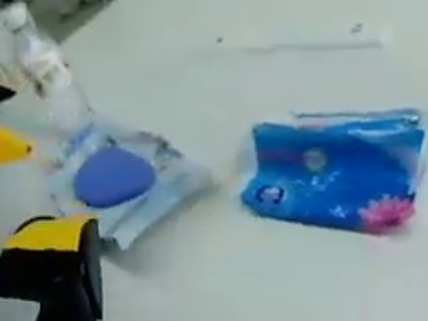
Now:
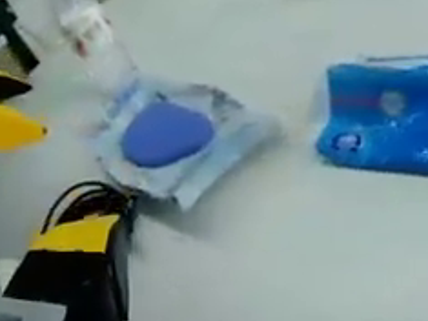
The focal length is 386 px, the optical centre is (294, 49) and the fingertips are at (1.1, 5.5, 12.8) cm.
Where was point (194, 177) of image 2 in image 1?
[132, 220]
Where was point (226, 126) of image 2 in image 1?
[166, 174]
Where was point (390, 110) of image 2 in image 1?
[313, 166]
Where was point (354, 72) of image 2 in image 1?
[278, 130]
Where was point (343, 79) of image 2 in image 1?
[268, 136]
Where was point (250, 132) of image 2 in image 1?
[186, 181]
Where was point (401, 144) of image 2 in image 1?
[319, 201]
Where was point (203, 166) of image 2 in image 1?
[141, 211]
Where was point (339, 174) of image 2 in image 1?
[264, 224]
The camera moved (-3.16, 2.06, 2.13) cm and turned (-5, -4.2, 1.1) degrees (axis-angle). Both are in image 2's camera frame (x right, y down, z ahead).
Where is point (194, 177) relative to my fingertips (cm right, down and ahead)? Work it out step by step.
Match in image 1: (132, 220)
Lens distortion: too large to triangulate
Depth ≈ 23.9 cm
Right of the camera ≈ -6.7 cm
Down from the camera ≈ 8.5 cm
From the fingertips = (right, down, depth) − fingertips = (-6.7, 8.5, 23.9) − (1.1, 5.5, 12.8) = (-7.8, 3.0, 11.1) cm
Between the fingers? no
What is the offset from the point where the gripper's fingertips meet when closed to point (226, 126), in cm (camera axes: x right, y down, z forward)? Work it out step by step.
Match in image 1: (166, 174)
Lens distortion: too large to triangulate
Depth ≈ 30.7 cm
Right of the camera ≈ -5.5 cm
Down from the camera ≈ 6.3 cm
From the fingertips = (right, down, depth) − fingertips = (-5.5, 6.3, 30.7) − (1.1, 5.5, 12.8) = (-6.6, 0.8, 17.9) cm
Between the fingers? no
